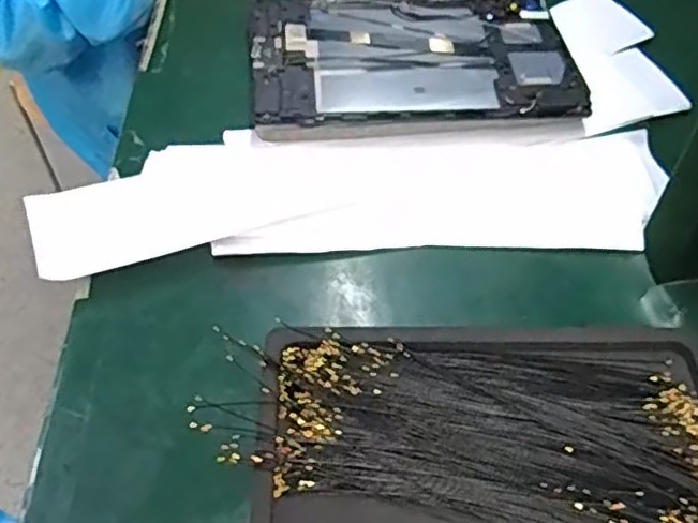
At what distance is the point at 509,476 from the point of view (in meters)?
0.336

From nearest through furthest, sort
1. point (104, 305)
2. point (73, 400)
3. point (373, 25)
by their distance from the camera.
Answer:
point (73, 400) < point (104, 305) < point (373, 25)

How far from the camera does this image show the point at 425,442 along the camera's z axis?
1.136 ft

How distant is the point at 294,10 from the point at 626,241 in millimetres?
312

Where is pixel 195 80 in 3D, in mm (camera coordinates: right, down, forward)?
(-117, -138, 550)

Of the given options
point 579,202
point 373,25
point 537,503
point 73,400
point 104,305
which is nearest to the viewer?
point 537,503

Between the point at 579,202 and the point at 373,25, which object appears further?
the point at 373,25

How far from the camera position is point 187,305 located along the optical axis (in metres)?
0.412

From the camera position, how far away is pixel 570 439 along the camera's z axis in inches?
13.56

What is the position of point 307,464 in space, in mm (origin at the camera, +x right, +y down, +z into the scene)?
(-20, 101, 340)

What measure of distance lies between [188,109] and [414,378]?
282mm

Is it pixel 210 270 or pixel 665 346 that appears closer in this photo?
pixel 665 346

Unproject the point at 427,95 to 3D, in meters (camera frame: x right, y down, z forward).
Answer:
(0.058, -0.119, 0.506)

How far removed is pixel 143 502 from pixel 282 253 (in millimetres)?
169

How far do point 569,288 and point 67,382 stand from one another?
299mm

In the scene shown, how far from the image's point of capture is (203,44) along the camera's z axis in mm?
584

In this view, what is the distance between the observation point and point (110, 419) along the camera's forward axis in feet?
1.216

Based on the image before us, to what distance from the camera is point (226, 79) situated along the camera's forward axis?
21.14 inches

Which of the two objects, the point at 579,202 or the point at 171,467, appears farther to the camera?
the point at 579,202

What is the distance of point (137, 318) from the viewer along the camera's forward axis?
0.409 m

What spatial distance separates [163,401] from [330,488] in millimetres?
106

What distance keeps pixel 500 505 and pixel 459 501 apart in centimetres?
2.0

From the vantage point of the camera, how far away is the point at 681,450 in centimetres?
33.7
